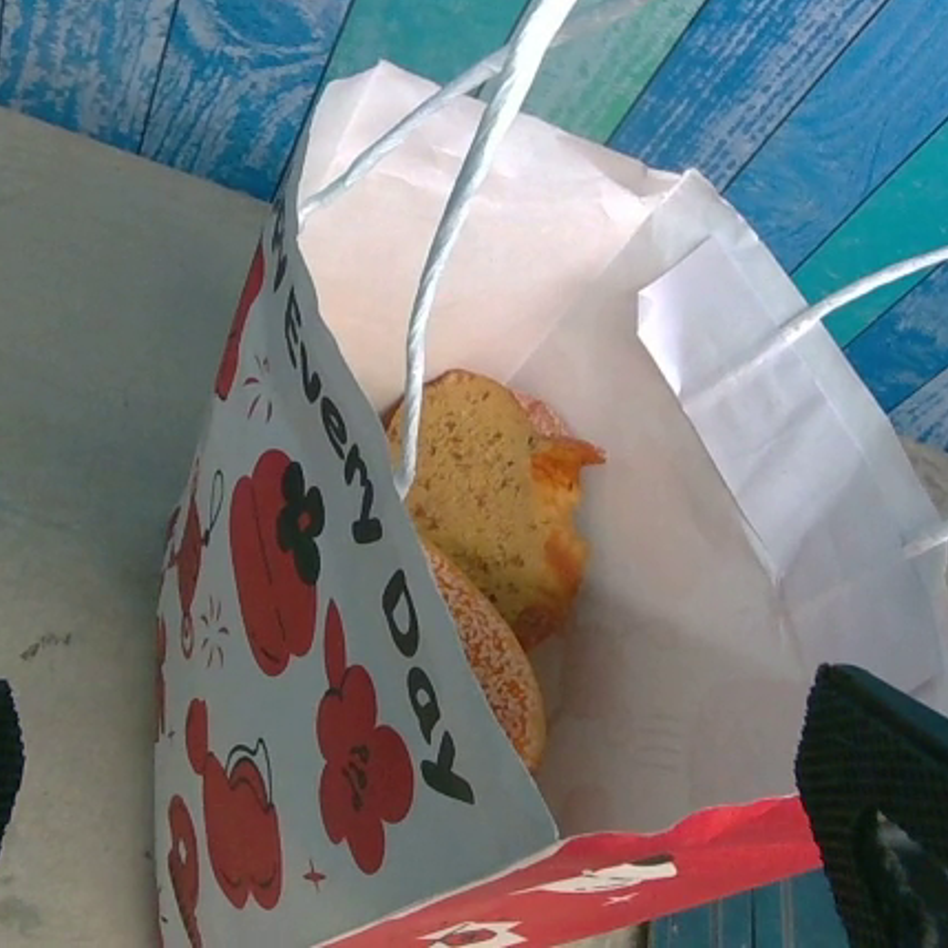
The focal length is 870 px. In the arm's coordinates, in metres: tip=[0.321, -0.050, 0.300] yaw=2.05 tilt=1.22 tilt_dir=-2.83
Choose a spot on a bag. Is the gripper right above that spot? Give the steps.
Bag: pixel (323, 706)
Spot straight below the gripper: below the image
Error right in the image ≈ 0.021 m
Error up in the image ≈ 0.041 m
Image right, in the arm's axes = (cos(yaw), sin(yaw)) = (cos(2.05), sin(2.05)) = (-0.461, 0.887)
Image up, in the arm's axes = (-sin(yaw), cos(yaw)) = (-0.887, -0.461)
Move = error right × image right + error up × image up = 0.021 × (-0.461, 0.887) + 0.041 × (-0.887, -0.461) = (-0.046, 0.000) m
Goal = tip + move = (0.321, -0.050) + (-0.046, 0.000) = (0.275, -0.050) m
Distance to move = √((-0.046)² + 0.000²) = 0.046 m
Lined up (within 0.02 m)? 0.046 ≥ 0.02, so no
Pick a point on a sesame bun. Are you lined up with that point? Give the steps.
Sesame bun: pixel (507, 672)
Spot straight below the gripper: below the image
Error right in the image ≈ 0.096 m
Error up in the image ≈ 0.081 m
Image right, in the arm's axes = (cos(yaw), sin(yaw)) = (cos(2.05), sin(2.05)) = (-0.461, 0.887)
Image up, in the arm's axes = (-sin(yaw), cos(yaw)) = (-0.887, -0.461)
Move = error right × image right + error up × image up = 0.096 × (-0.461, 0.887) + 0.081 × (-0.887, -0.461) = (-0.116, 0.048) m
Goal = tip + move = (0.321, -0.050) + (-0.116, 0.048) = (0.205, -0.002) m
Distance to move = √((-0.116)² + 0.048²) = 0.126 m
Lined up (within 0.02 m)? 0.126 ≥ 0.02, so no
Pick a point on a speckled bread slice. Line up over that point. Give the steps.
Speckled bread slice: pixel (489, 496)
Spot straight below the gripper: below the image
Error right in the image ≈ 0.098 m
Error up in the image ≈ 0.153 m
Image right, in the arm's axes = (cos(yaw), sin(yaw)) = (cos(2.05), sin(2.05)) = (-0.461, 0.887)
Image up, in the arm's axes = (-sin(yaw), cos(yaw)) = (-0.887, -0.461)
Move = error right × image right + error up × image up = 0.098 × (-0.461, 0.887) + 0.153 × (-0.887, -0.461) = (-0.181, 0.016) m
Goal = tip + move = (0.321, -0.050) + (-0.181, 0.016) = (0.140, -0.034) m
Distance to move = √((-0.181)² + 0.016²) = 0.182 m
Lined up before the move (within 0.02 m)? 0.182 ≥ 0.02, so no
